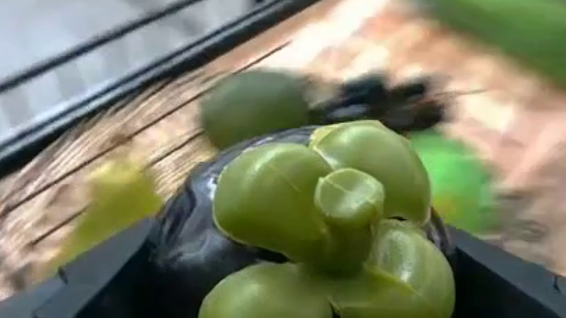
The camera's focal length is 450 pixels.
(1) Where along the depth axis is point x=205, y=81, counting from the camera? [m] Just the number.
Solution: 0.417
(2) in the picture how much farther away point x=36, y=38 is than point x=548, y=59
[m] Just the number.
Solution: 1.336
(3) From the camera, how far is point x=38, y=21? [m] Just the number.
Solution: 1.873
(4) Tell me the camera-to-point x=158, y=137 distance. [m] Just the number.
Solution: 0.366
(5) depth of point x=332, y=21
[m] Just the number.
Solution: 0.513
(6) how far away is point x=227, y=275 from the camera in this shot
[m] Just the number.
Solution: 0.077
